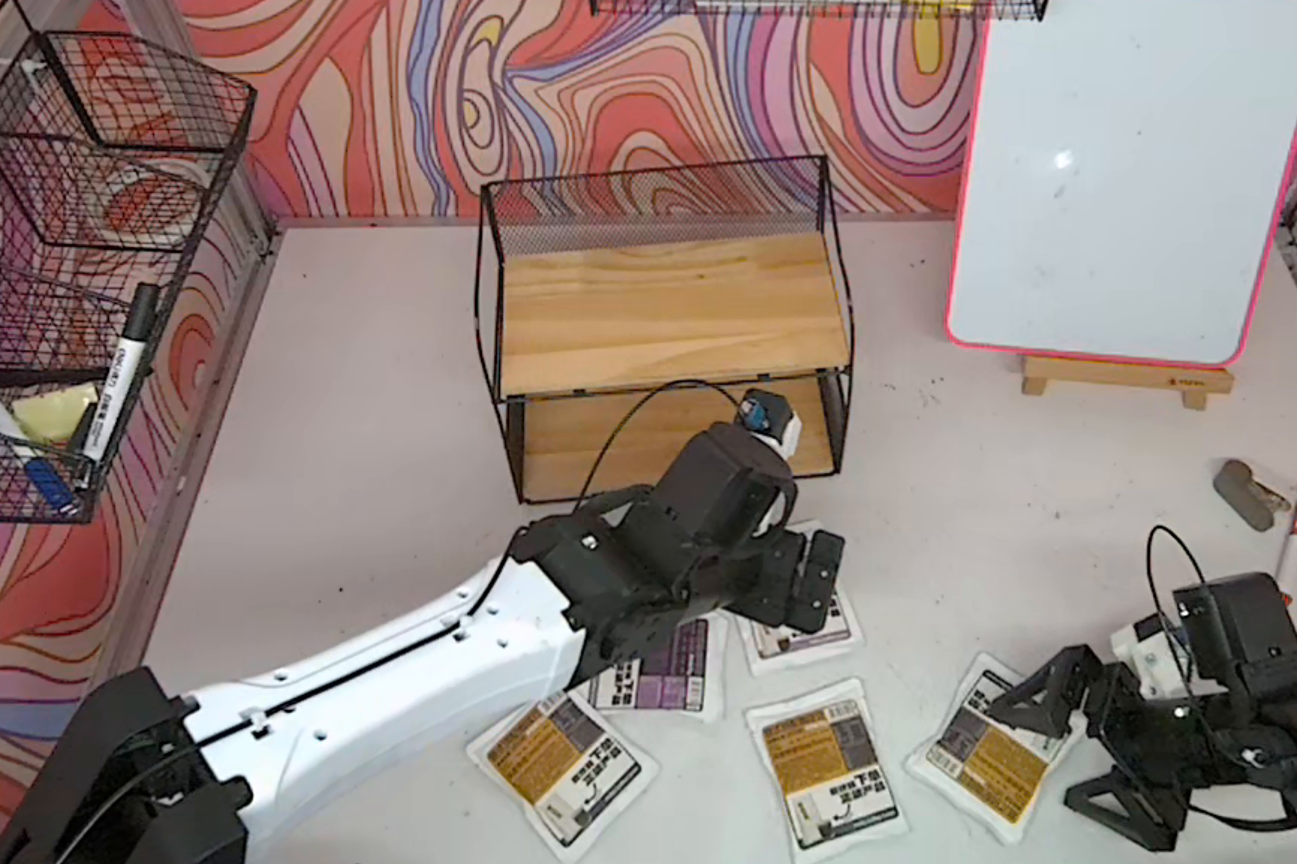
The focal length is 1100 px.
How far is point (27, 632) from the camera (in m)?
0.871
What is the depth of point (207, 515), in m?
1.007
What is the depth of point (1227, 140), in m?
0.956
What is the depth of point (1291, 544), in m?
0.970
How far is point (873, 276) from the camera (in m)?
1.184
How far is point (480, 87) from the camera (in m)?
1.137
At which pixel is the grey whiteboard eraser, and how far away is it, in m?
(1234, 479), 1.001 m
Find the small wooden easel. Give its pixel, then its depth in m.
(1192, 384), 1.030 m
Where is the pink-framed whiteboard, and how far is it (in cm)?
(1134, 148), 95.8 cm
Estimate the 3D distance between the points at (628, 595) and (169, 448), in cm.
71.4
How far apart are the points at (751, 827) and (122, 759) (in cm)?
51.5
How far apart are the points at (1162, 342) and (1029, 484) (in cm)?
18.7
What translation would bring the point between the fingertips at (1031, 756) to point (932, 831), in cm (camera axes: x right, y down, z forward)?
-7.2, 5.9, 0.8
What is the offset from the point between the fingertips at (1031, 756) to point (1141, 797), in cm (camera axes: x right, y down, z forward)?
5.1, -0.6, -8.5
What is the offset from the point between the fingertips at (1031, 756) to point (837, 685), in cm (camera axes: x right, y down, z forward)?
-13.7, -3.0, 7.2
